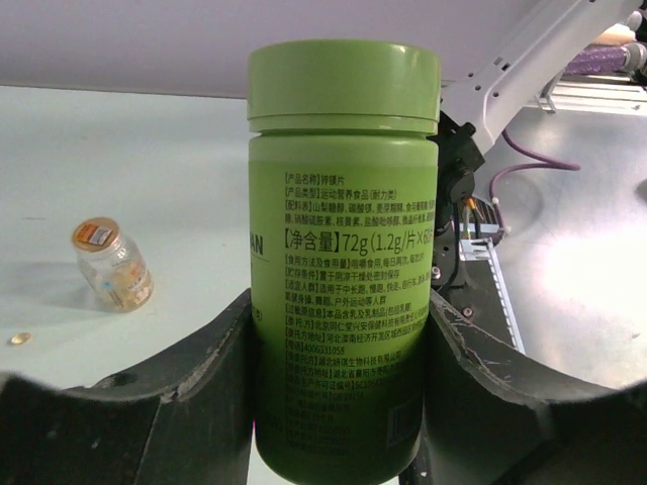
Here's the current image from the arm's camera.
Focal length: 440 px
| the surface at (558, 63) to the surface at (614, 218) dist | 11 in |
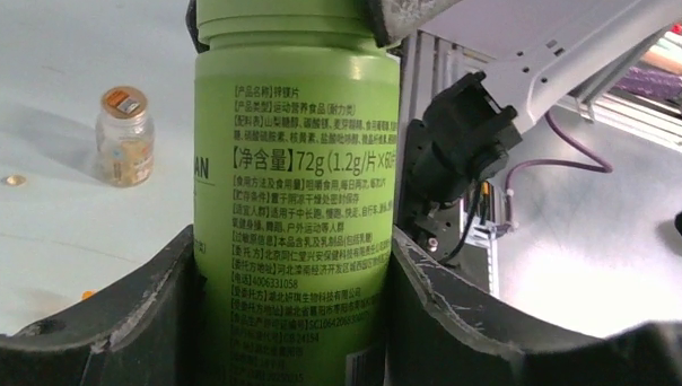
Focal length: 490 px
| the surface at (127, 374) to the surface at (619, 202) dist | 29 in |
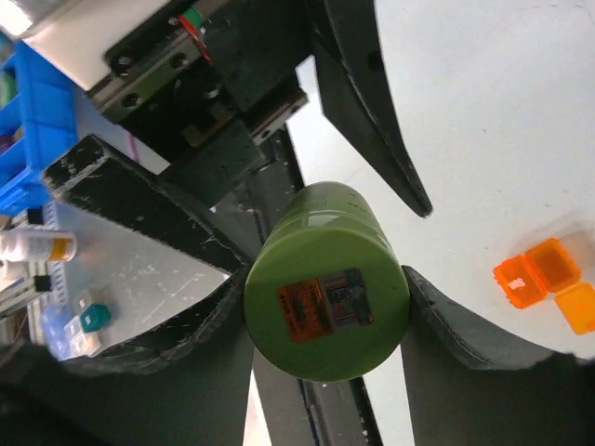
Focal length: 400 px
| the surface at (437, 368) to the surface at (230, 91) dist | 5 in |
